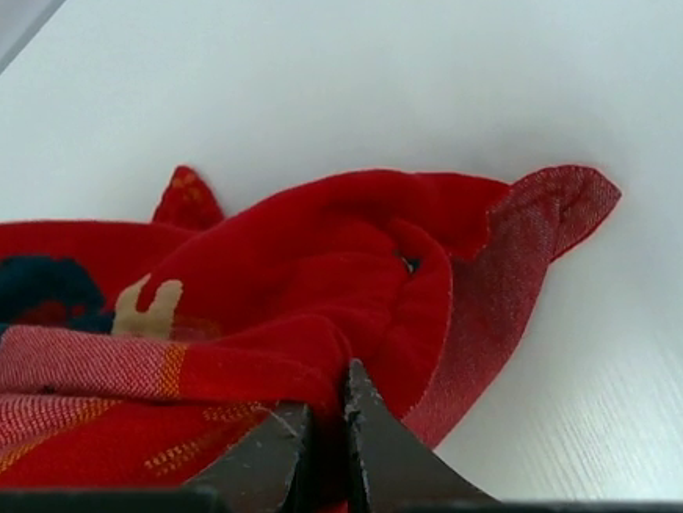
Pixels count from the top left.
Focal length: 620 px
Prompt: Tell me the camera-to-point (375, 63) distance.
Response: 37.3 cm

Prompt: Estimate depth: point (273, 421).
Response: 10.2 cm

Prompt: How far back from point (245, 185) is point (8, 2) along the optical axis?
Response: 15.6 cm

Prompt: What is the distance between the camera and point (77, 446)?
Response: 12.6 cm

